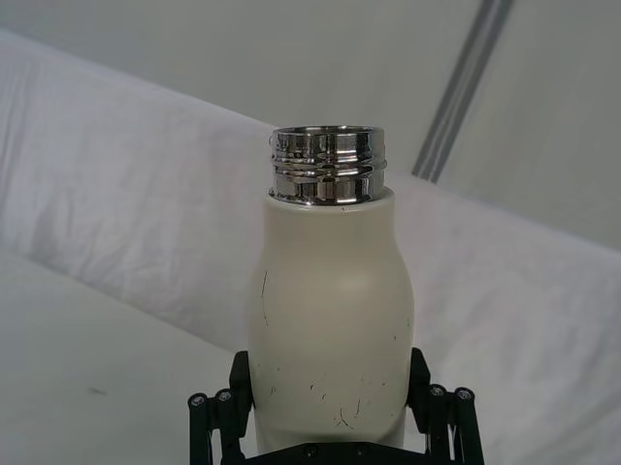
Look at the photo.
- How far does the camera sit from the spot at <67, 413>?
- 34.5 cm
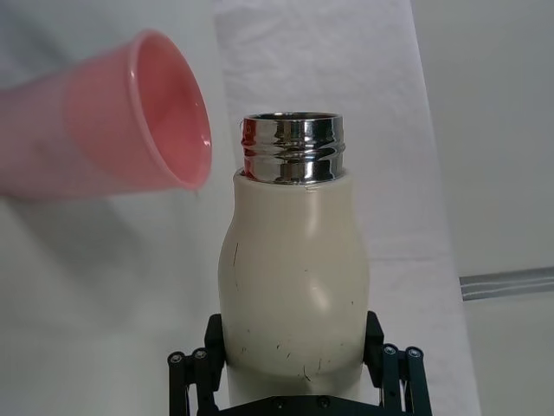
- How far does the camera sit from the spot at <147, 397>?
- 22.5 cm
